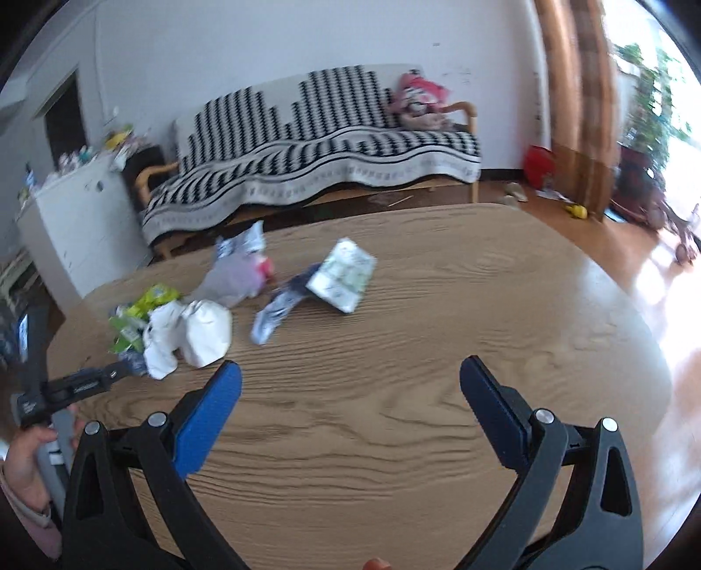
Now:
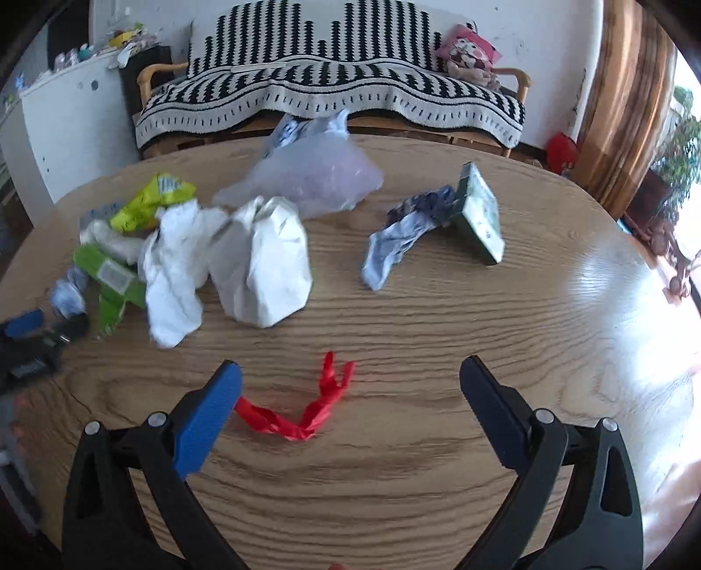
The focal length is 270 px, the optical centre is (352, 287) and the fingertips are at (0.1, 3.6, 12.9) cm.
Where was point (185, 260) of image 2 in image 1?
[165, 335]
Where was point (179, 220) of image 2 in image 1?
[160, 315]
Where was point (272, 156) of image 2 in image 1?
[213, 268]
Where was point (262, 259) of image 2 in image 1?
[192, 334]
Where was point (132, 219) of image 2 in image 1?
[140, 310]
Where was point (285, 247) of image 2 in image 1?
[204, 326]
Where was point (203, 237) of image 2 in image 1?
[173, 324]
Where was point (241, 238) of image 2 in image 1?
[183, 325]
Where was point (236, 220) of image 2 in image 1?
[182, 315]
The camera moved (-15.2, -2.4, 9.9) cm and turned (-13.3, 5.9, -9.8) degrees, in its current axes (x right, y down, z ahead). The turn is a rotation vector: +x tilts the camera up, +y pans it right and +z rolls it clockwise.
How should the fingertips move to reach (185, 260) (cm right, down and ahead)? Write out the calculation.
In image 1: (165, 335)
Lens distortion: too large to triangulate
Depth by eye ~ 14.5 cm
Right of the camera ~ -10.5 cm
Down from the camera ~ -1.7 cm
Offset = (right, down, depth) - fingertips = (-10.5, -1.7, 14.5) - (0.1, 3.6, 12.9) = (-10.6, -5.3, 1.6) cm
If I closed now, would that point be between the fingertips? no
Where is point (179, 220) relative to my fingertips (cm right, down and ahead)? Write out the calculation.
In image 1: (160, 315)
Lens distortion: too large to triangulate
Depth by eye ~ 14.3 cm
Right of the camera ~ -11.1 cm
Down from the camera ~ -4.3 cm
Offset = (right, down, depth) - fingertips = (-11.1, -4.3, 14.3) - (0.1, 3.6, 12.9) = (-11.2, -7.9, 1.4) cm
If I closed now, would that point be between the fingertips? no
